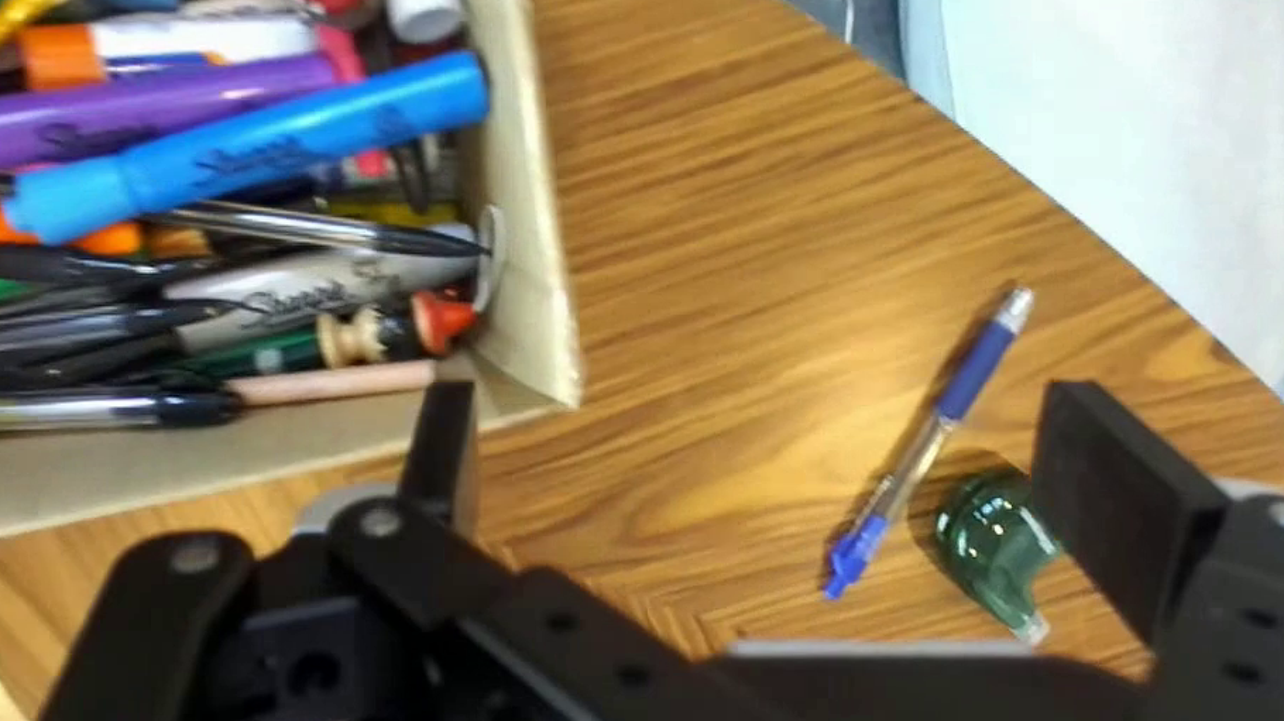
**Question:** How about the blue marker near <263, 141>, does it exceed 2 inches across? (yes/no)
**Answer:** No

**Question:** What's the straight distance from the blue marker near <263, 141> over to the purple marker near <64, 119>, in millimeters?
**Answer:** Around 46 millimeters, point to point.

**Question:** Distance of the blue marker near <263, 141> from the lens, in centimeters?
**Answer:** The blue marker near <263, 141> sits about 25.8 centimeters away.

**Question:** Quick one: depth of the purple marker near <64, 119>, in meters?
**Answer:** That's 0.250 meters.

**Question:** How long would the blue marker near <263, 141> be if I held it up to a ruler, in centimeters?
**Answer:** Roughly 12.2 centimeters.

